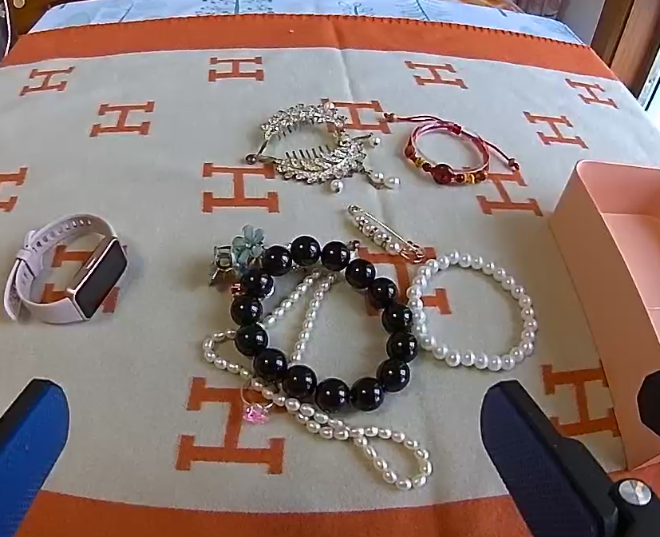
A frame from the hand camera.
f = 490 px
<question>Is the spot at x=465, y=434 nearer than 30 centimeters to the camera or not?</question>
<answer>Yes.</answer>
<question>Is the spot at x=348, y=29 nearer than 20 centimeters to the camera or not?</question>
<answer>No.</answer>
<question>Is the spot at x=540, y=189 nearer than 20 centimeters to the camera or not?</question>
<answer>No.</answer>
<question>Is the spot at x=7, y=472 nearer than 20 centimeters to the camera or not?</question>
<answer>Yes.</answer>
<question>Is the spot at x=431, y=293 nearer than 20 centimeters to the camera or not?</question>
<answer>No.</answer>
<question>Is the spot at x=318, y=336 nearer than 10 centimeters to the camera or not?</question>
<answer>No.</answer>
